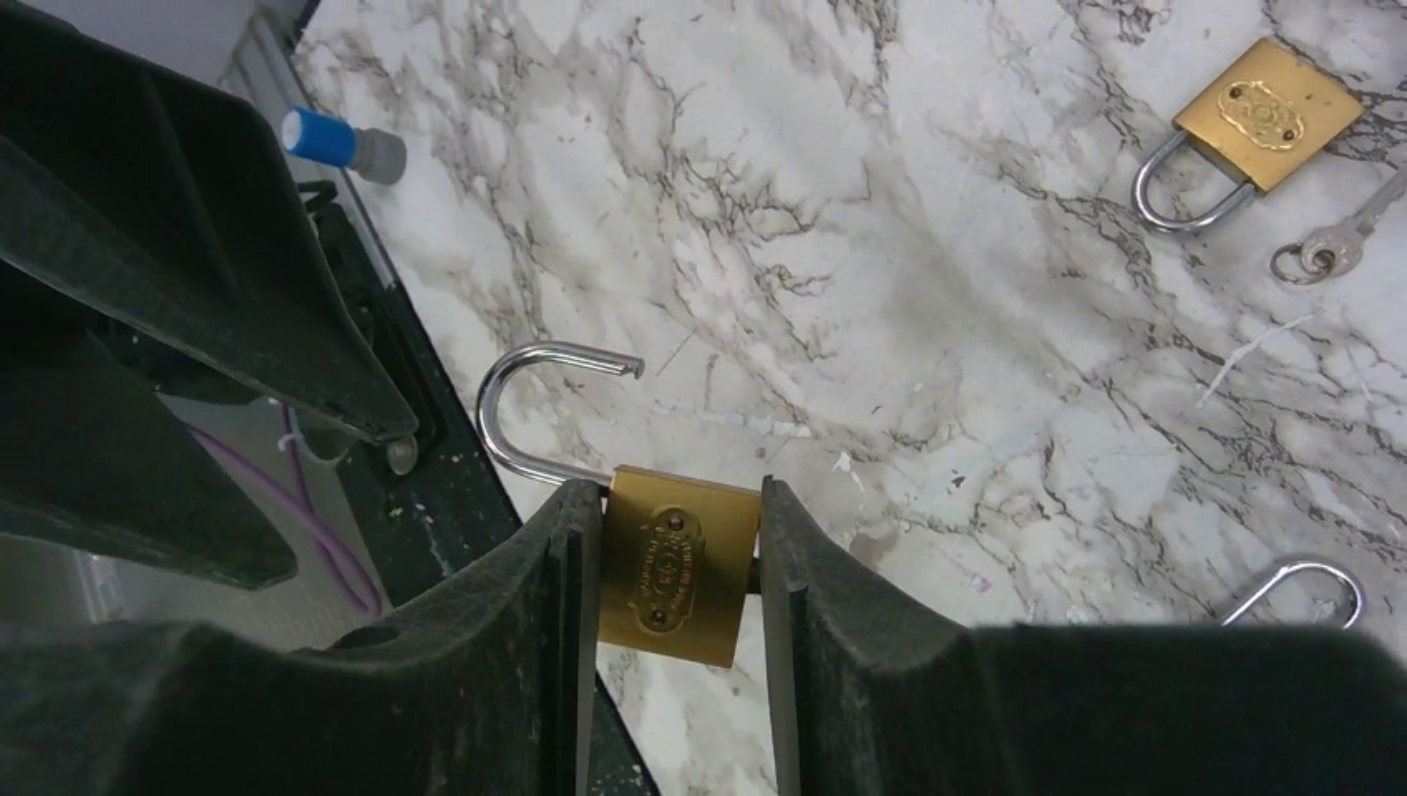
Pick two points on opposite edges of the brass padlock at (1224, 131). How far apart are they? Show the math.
Real size ≈ 3.7 cm
Endpoints: (1194, 98), (1274, 186)
Size in pixels = √((1274 - 1194)² + (186 - 98)²) = 119 px
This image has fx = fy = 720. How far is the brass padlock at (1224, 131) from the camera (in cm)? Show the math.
Distance = focal length × real size / size in pixels = 720 × 3.7 / 119 = 22.4 cm
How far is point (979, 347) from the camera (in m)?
0.269
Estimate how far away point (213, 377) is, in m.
0.371
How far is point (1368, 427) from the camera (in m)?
0.211
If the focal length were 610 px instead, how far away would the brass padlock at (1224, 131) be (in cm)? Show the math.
Distance = focal length × real size / size in pixels = 610 × 3.7 / 119 = 19.0 cm
